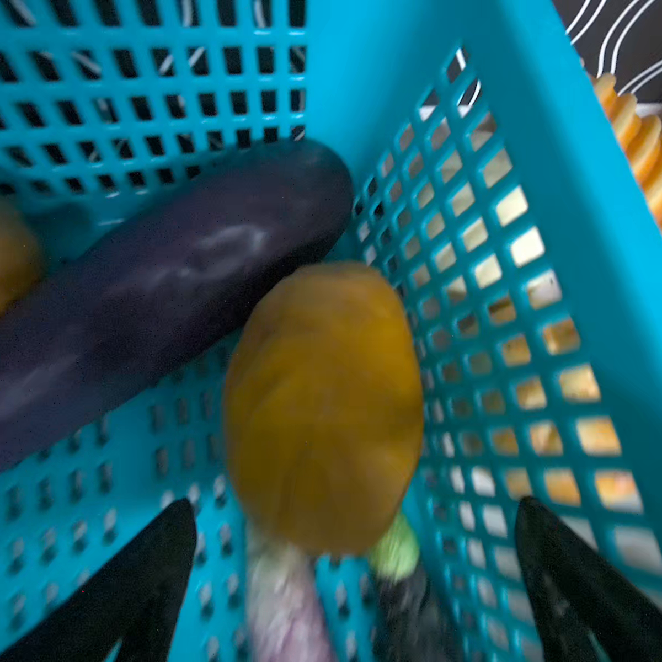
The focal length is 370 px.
> A person stands opposite the camera, facing it. Is 'reach right from the yellow-brown oval vegetable at (324, 400)' the right advice for getting the long purple eggplant at (124, 310)?
yes
> Trading the positions of the long purple eggplant at (124, 310) and the yellow-brown oval vegetable at (324, 400), which of them, the yellow-brown oval vegetable at (324, 400) or the long purple eggplant at (124, 310), moves to the left?
the yellow-brown oval vegetable
